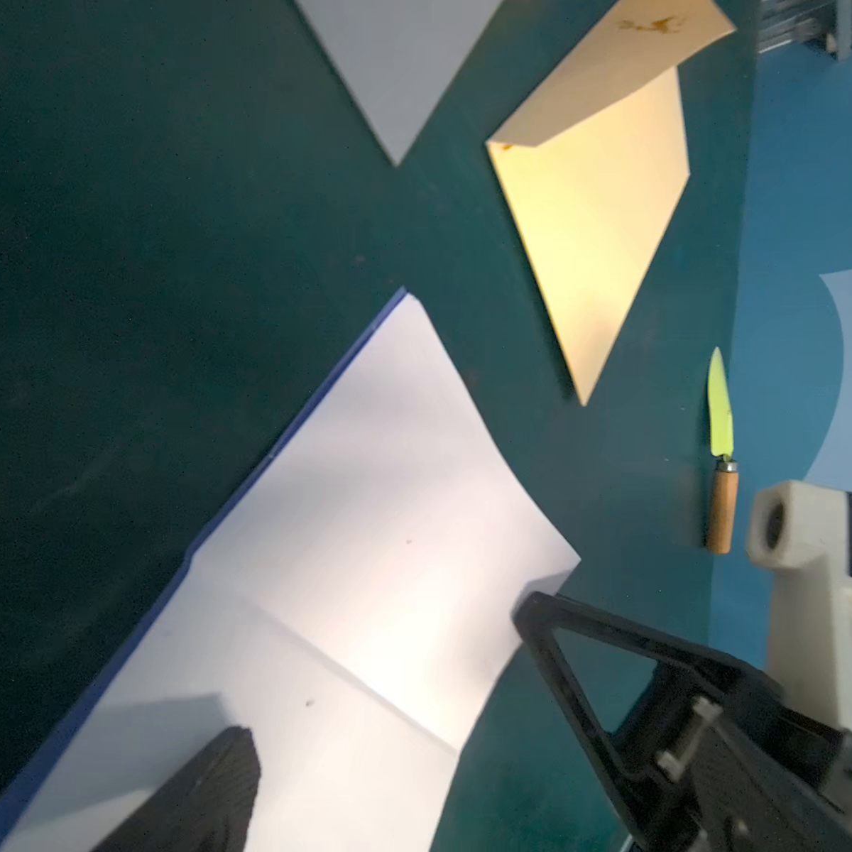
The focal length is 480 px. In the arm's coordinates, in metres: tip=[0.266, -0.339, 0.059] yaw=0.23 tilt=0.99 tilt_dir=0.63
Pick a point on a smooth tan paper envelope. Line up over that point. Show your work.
Smooth tan paper envelope: at (586, 149)
Where the gripper would land: (336, 656)
Offset right in the picture ≈ 0.125 m
Offset up in the picture ≈ 0.153 m
Picture right, in the arm's axes = (cos(yaw), sin(yaw)) = (cos(0.23), sin(0.23)) = (0.974, 0.228)
Picture up, in the arm's axes = (-sin(yaw), cos(yaw)) = (-0.228, 0.974)
Move = offset right × picture right + offset up × picture up = 0.125 × (0.974, 0.228) + 0.153 × (-0.228, 0.974) = (0.087, 0.178) m
New position = tip + move = (0.266, -0.339) + (0.087, 0.178) = (0.353, -0.161) m
Length of the move = √(0.087² + 0.178²) = 0.198 m
Lined up already (within 0.02 m)? 0.198 ≥ 0.02, so no
